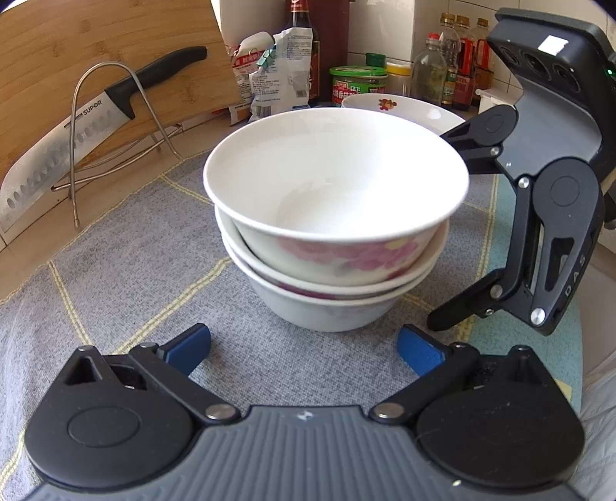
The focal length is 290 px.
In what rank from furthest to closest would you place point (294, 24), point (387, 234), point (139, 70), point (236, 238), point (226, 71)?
point (294, 24), point (226, 71), point (139, 70), point (236, 238), point (387, 234)

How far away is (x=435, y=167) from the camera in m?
0.123

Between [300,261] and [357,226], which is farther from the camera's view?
[357,226]

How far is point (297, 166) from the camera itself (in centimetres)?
15.7

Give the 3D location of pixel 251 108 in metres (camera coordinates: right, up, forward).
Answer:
(-0.083, 0.236, 0.403)

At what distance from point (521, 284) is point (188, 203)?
0.259 metres

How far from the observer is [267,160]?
147 mm

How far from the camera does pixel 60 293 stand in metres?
0.163

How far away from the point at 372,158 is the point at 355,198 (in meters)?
0.025

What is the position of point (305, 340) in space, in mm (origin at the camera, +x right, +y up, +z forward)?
(0, -44, 151)

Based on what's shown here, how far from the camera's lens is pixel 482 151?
0.157 m

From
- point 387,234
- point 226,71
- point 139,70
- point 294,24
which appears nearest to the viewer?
point 387,234

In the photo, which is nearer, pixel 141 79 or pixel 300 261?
pixel 300 261

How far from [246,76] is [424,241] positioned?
0.445m

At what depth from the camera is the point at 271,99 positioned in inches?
15.52

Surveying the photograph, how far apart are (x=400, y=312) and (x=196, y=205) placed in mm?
191

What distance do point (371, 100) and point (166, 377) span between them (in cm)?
43.1

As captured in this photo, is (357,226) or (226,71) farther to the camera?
(226,71)

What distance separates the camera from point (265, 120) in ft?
0.464

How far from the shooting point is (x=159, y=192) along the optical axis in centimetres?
26.2

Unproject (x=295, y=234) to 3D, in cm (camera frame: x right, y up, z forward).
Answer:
(-0.3, 0.6, 7.9)

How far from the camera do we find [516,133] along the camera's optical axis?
131 millimetres

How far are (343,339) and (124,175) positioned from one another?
1.055 feet
